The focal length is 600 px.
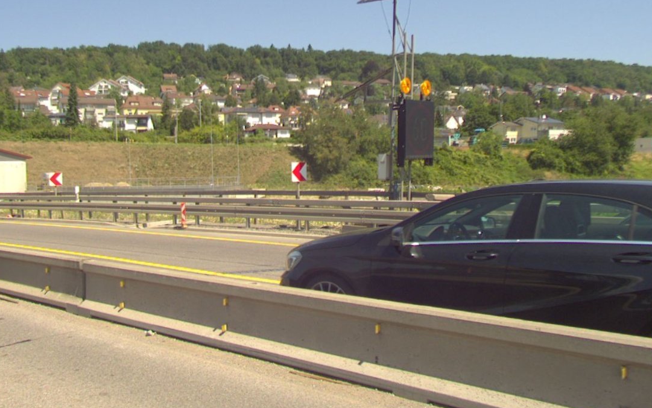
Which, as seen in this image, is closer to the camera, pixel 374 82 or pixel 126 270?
pixel 126 270

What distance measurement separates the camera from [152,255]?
40.2 ft

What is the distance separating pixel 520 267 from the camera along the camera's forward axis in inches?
178

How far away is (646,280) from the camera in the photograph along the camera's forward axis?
4.12m

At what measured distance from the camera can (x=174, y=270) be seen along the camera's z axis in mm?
10268

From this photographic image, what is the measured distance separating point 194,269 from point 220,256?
1.85 metres

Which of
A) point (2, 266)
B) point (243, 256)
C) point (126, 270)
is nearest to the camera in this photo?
point (2, 266)

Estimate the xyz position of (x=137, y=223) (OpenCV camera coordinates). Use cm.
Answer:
(-728, 73, 2261)

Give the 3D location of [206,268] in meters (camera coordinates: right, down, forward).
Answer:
(-2.12, 1.11, 10.53)

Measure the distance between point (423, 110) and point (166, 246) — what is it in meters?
6.89

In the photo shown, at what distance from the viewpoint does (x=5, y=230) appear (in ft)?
64.5

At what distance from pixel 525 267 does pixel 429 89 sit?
36.4 feet

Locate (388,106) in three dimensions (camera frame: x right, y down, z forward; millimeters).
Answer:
(1499, -2321, 14939)

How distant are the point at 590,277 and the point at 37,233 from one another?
1735 cm

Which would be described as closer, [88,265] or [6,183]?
[88,265]

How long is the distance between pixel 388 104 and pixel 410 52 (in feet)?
4.28

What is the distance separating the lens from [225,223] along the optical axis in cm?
2038

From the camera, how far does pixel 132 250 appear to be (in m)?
13.3

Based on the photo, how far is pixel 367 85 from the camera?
15307 mm

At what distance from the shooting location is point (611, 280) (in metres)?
4.18

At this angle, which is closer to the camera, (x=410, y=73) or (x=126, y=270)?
(x=126, y=270)

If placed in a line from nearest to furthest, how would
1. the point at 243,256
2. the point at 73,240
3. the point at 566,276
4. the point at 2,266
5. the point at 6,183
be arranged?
the point at 566,276 < the point at 2,266 < the point at 243,256 < the point at 73,240 < the point at 6,183

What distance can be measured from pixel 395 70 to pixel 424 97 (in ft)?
3.18
